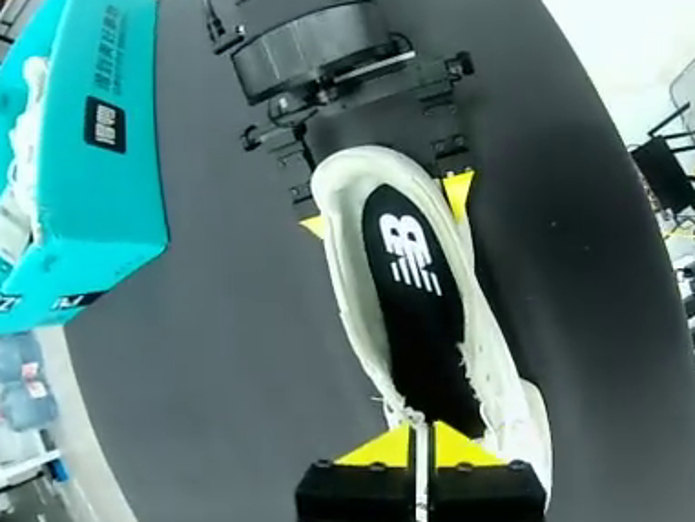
| more distant: the point at (155,386) or the point at (628,294) | point at (155,386) |
| depth at the black insole located at (418,289) (mm) | 242 |
| the point at (628,294) / the black insole located at (418,289) distance (mm) | 159 |
| farther one between the point at (506,214) and the point at (168,0) | point at (168,0) |
| depth of the point at (336,130) (mm) | 307 |
| 3D distance between the point at (394,495) and the point at (336,130) (mm) | 282 |
| distance camera to the point at (123,139) (mm) | 332 |
